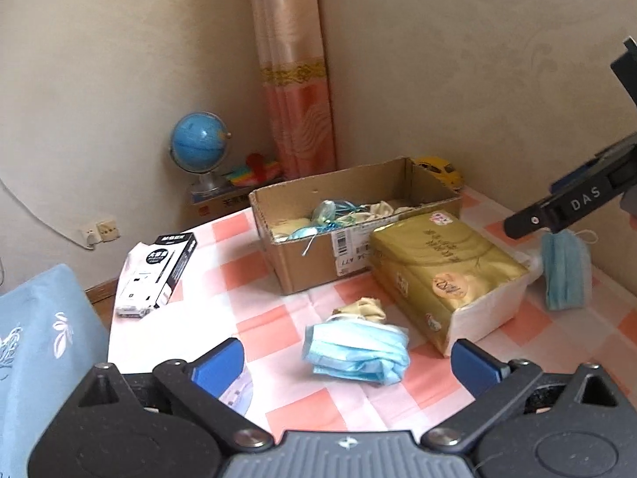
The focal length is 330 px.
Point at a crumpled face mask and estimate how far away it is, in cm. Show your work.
Position in the image: (358, 353)
Edge pixels: (304, 340), (408, 355)
Size in pixels = sqrt((408 - 304)^2 + (355 - 340)^2) = 105 px
Real size: about 8.0 cm
Depth = focal length * real size / size in pixels = 330 * 8.0 / 105 = 25.1 cm
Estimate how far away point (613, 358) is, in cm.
22.7
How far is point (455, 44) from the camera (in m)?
0.418
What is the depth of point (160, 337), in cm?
31.0
